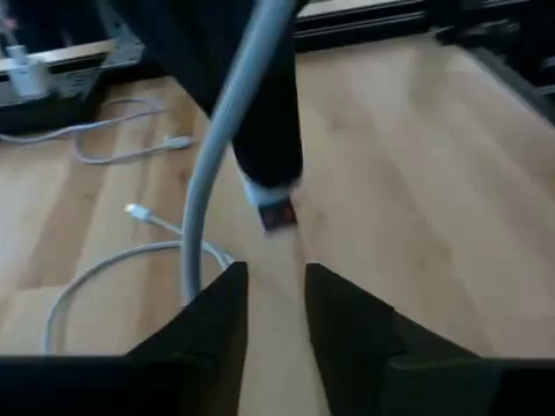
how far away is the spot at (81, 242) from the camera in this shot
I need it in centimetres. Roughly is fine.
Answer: Somewhere near 29 centimetres.
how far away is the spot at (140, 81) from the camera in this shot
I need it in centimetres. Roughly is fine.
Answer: Somewhere near 49 centimetres.
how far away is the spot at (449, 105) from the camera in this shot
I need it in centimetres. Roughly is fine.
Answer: Somewhere near 38 centimetres.
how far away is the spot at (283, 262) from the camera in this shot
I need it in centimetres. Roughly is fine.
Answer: Somewhere near 26 centimetres.
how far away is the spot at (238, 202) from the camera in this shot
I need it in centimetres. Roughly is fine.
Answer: Somewhere near 31 centimetres.
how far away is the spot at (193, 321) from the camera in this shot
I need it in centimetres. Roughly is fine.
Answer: Somewhere near 7 centimetres.
